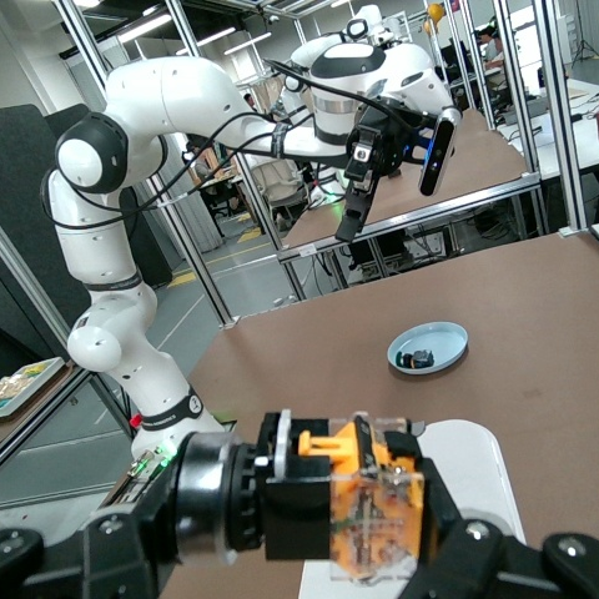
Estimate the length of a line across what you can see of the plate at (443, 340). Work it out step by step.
Actual span ~ 17.7 cm
Opposite edges: (389, 358), (466, 338)
Apparent span = sqrt((466 - 389)**2 + (358 - 338)**2) = 80 px
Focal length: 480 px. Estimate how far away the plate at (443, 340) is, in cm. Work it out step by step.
Depth = focal length * actual span / apparent span = 480 * 17.7 / 80 = 106.2 cm
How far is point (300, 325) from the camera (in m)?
1.467
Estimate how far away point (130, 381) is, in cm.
91.6
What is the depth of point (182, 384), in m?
1.004
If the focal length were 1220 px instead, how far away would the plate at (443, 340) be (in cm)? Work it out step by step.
Depth = focal length * actual span / apparent span = 1220 * 17.7 / 80 = 269.9 cm
